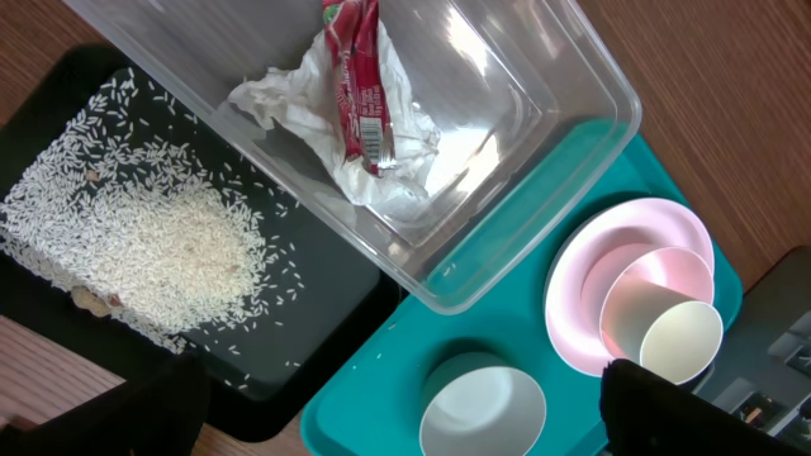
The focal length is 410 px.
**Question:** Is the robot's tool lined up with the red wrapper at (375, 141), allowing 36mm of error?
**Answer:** Yes

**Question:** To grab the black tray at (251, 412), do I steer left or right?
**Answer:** Left

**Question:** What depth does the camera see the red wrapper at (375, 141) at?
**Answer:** 282mm

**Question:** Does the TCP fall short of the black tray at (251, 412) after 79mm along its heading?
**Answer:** Yes

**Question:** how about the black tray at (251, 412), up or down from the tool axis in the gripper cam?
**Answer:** Down

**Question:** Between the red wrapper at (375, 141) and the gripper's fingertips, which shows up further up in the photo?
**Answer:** The red wrapper at (375, 141)

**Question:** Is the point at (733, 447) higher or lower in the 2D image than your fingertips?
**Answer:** Lower

